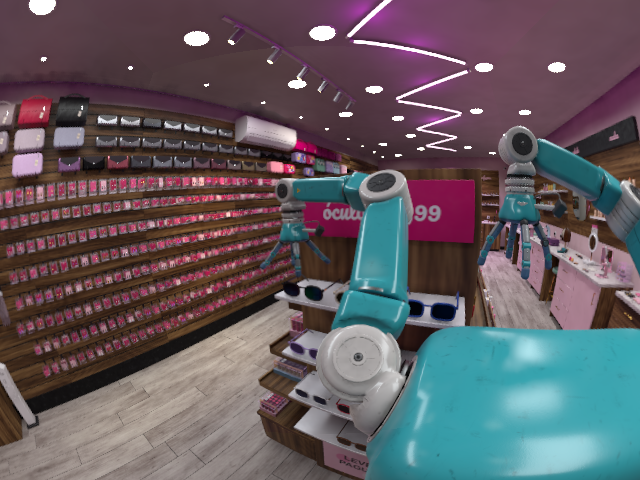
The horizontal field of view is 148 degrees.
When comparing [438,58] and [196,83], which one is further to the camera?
[196,83]

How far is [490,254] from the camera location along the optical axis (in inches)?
234.78

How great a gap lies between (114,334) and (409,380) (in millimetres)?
2669

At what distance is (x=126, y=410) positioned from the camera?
129.4cm

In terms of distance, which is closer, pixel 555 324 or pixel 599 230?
pixel 599 230

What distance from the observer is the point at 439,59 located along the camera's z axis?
1678 mm

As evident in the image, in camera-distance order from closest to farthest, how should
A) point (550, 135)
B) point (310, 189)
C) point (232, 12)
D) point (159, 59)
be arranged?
point (310, 189) → point (232, 12) → point (159, 59) → point (550, 135)

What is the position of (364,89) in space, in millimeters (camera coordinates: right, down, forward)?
(529, -1789, 2533)

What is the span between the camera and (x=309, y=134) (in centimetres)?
448.5

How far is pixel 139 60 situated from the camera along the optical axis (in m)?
1.276

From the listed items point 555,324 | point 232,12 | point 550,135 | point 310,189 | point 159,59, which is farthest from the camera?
point 550,135

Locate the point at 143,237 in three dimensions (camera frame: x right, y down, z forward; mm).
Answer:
(-1748, -25, 2018)

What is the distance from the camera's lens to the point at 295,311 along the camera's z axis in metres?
3.515

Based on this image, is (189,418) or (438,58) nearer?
(189,418)

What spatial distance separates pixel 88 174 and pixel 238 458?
8.376ft

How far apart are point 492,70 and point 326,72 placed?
1.730 m

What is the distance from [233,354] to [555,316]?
13.371 feet

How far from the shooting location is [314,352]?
0.675 meters

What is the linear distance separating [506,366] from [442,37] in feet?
7.336

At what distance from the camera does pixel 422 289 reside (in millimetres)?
641

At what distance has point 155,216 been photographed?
212.5 centimetres

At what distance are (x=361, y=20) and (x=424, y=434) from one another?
206.7 centimetres

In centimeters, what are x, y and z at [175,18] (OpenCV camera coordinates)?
(-95.9, -147.0, 96.1)
